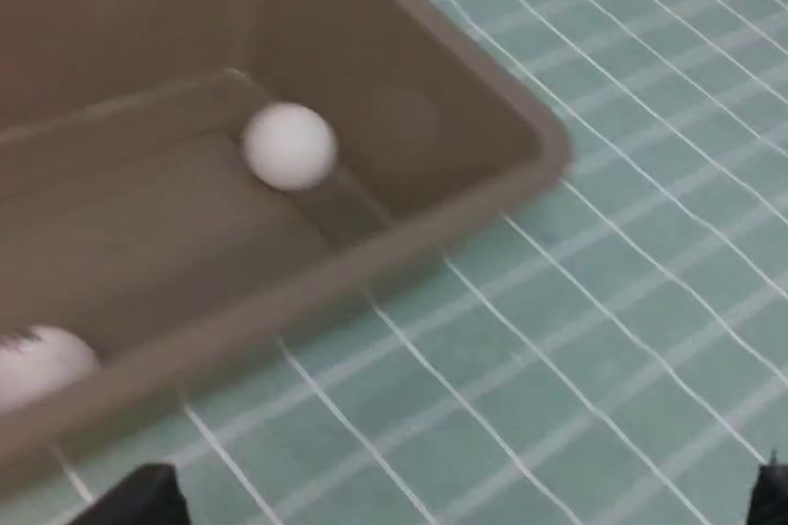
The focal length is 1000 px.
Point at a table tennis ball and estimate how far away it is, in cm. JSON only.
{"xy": [291, 147], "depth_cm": 45.3}
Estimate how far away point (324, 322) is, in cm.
41.9
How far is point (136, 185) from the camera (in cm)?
44.0
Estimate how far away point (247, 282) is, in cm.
42.2
